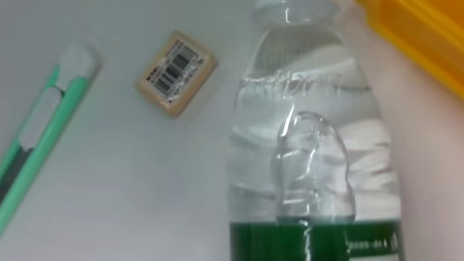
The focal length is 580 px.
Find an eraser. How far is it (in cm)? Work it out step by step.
Position in the image: (176, 73)
Edge pixels: (155, 102), (198, 44)
Size in the image = √((198 - 155)² + (102 - 44)²) = 72 px
Real size ≈ 3.1 cm
Distance = focal length × real size / size in the image = 580 × 3.1 / 72 = 25.0 cm
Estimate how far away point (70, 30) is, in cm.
27.6
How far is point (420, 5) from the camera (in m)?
0.19
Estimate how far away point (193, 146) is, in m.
0.25
